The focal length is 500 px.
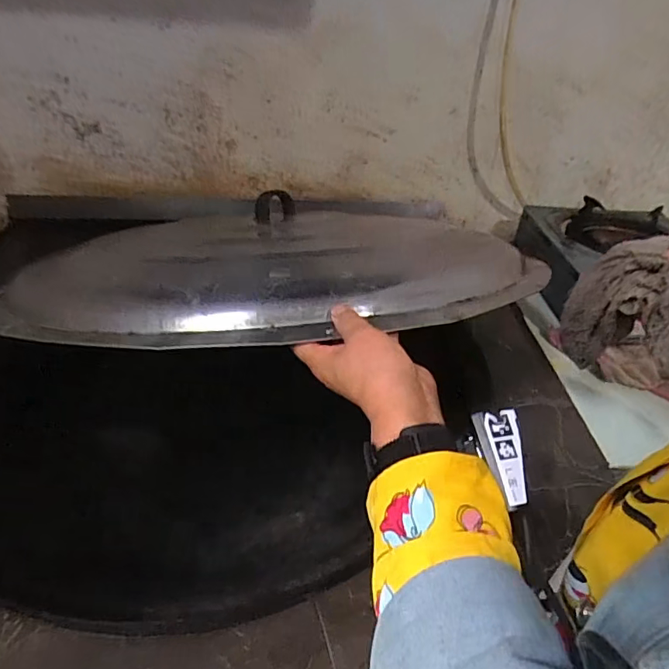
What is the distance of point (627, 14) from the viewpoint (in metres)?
0.900

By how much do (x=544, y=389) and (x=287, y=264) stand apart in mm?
412

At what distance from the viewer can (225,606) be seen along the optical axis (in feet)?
1.395

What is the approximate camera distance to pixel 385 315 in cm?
43.2

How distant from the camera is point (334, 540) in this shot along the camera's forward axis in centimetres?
53.8

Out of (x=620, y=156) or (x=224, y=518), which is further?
(x=620, y=156)

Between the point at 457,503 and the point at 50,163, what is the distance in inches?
41.97

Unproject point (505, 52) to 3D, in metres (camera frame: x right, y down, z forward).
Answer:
(0.293, -0.472, 0.892)

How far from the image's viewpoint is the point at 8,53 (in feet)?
3.141

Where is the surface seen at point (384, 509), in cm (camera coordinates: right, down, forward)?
(2.9, 10.2, 27.9)

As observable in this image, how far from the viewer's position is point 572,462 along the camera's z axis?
572mm

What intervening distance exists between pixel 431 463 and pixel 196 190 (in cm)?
93.0

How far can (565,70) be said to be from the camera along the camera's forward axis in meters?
0.927

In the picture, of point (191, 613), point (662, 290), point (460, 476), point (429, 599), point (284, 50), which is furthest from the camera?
point (284, 50)

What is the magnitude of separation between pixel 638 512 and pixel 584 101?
0.943 metres

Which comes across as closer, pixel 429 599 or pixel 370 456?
pixel 429 599

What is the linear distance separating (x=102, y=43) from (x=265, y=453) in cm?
75.8

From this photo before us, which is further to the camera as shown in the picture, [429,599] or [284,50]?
[284,50]

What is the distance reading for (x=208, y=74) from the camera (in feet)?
3.123

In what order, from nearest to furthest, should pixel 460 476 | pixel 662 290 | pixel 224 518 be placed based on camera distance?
pixel 460 476 < pixel 662 290 < pixel 224 518

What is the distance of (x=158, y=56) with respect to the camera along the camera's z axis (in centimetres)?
93.9

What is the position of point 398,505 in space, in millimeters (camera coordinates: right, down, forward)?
(36, 97, 273)

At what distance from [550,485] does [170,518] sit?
19.12 inches
